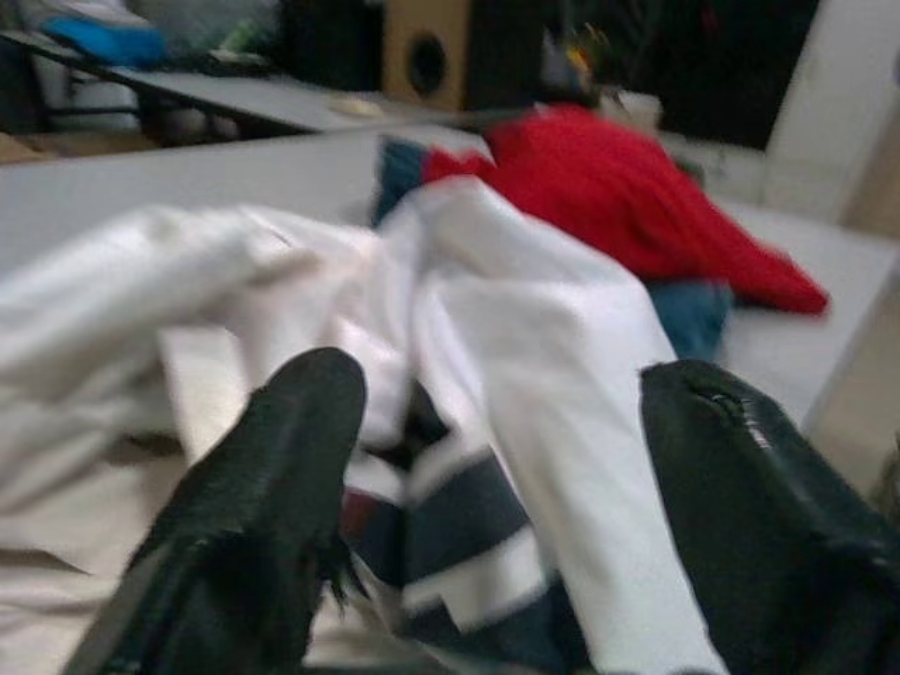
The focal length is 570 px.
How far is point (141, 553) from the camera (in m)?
0.06
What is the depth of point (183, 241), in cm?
17.9
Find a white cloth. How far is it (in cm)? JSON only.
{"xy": [526, 333], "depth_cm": 16.2}
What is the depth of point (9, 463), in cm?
16.7
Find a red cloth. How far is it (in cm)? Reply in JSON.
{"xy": [580, 172], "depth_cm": 39.0}
